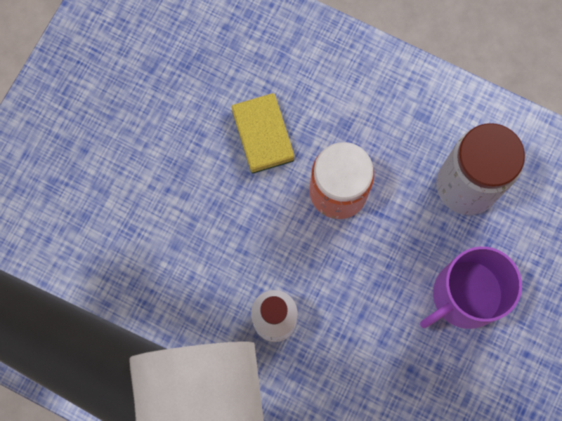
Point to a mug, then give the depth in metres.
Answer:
(475, 289), 1.152 metres

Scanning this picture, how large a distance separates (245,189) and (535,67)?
1.206 metres

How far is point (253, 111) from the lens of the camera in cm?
117.9

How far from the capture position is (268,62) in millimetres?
1218

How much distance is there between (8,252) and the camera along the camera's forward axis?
3.827 feet

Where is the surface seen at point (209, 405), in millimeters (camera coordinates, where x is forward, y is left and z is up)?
(457, 35, -95)

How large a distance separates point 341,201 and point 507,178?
7.38 inches

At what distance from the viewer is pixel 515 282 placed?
3.528ft

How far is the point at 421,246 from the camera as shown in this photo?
116.7cm

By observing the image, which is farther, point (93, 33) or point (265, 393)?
point (93, 33)

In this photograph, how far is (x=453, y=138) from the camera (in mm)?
1196

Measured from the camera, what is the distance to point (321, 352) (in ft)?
3.740

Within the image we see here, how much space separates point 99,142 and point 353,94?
0.330 m

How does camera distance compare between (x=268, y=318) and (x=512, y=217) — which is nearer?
(x=268, y=318)

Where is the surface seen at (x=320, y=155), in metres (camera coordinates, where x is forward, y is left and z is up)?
(1.081, -0.046, 0.063)

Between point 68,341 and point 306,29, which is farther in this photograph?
point 306,29

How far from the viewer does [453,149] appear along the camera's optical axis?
1072mm

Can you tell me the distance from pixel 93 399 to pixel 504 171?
0.651 m
